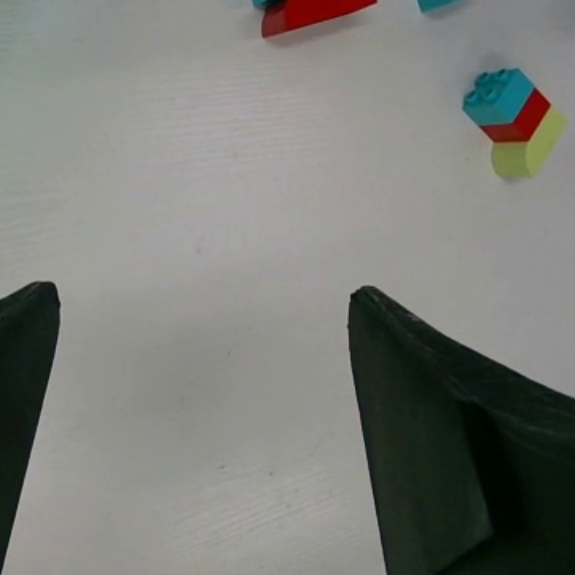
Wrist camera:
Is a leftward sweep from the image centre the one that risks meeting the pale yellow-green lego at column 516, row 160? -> no
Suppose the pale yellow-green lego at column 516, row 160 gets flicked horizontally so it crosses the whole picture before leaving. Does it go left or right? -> left
